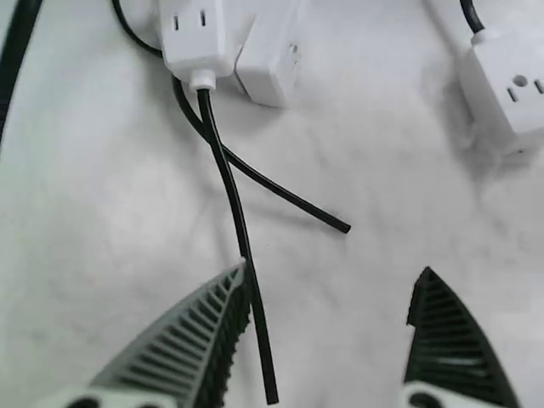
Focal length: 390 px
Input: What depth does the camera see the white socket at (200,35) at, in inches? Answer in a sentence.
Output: The range from the camera to the white socket at (200,35) is 6.1 inches.
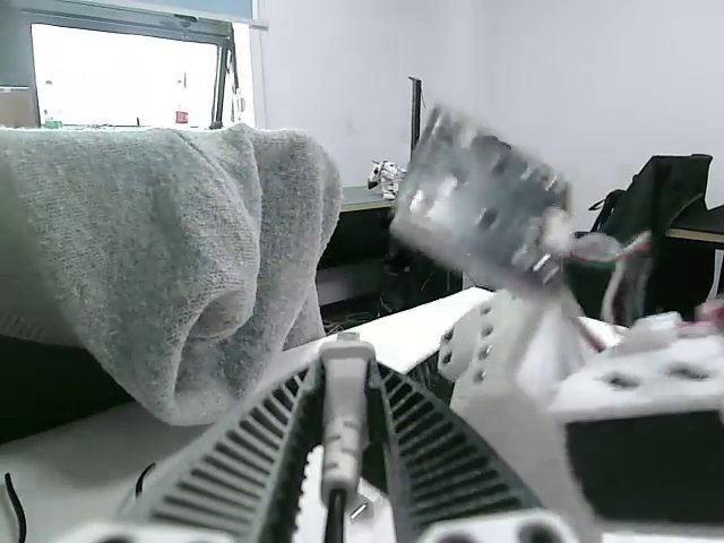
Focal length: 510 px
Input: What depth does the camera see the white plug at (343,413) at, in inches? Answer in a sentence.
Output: The range from the camera to the white plug at (343,413) is 4.6 inches.
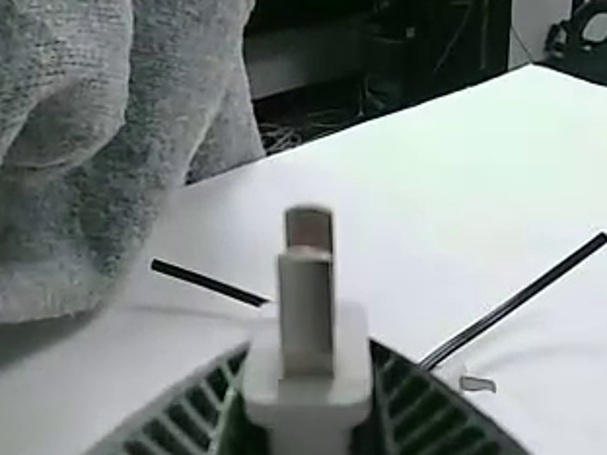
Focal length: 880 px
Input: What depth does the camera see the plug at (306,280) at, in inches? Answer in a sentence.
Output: The range from the camera to the plug at (306,280) is 4.4 inches.
